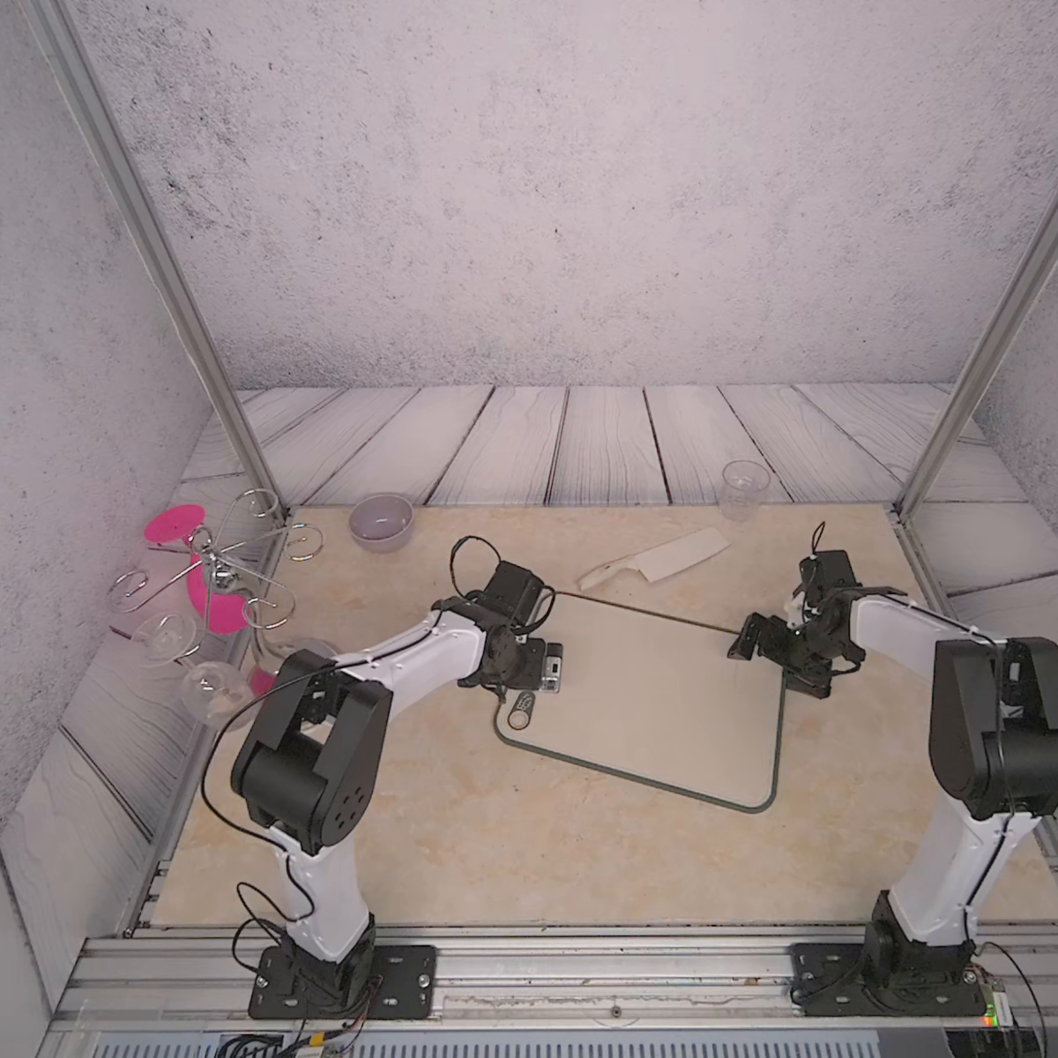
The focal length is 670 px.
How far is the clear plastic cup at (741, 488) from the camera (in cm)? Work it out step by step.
Endpoints: (730, 518), (752, 457)
True size ≈ 11.4 cm
Size in pixels = √((752 - 730)² + (518 - 457)²) = 65 px
Depth = focal length × true size / size in pixels = 670 × 11.4 / 65 = 117.5 cm
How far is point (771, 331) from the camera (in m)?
1.00
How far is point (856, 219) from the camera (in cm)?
88.8
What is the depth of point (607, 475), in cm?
122.1
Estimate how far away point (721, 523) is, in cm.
121.9
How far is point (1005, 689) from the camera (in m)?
0.57
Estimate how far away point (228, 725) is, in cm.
49.6
